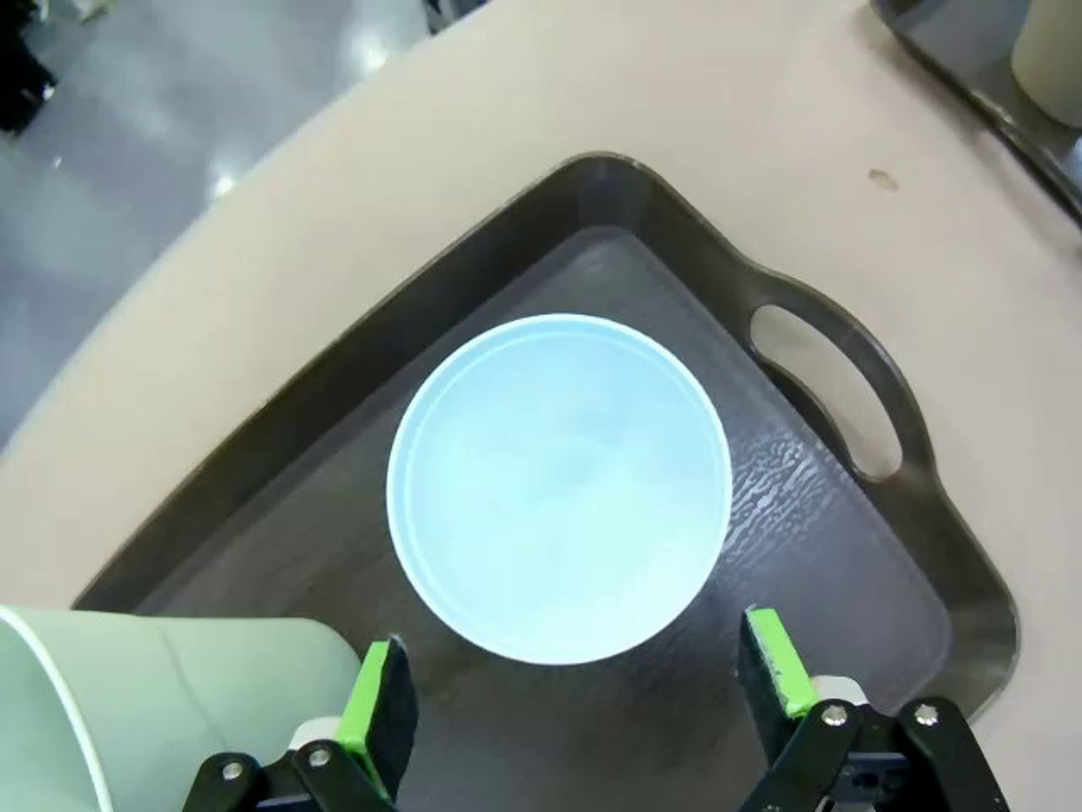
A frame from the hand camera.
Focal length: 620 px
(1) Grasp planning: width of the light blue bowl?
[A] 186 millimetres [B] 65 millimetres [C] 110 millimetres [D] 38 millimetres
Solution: [C]
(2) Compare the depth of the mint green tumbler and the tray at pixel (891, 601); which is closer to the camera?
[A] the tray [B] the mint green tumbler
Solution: [B]
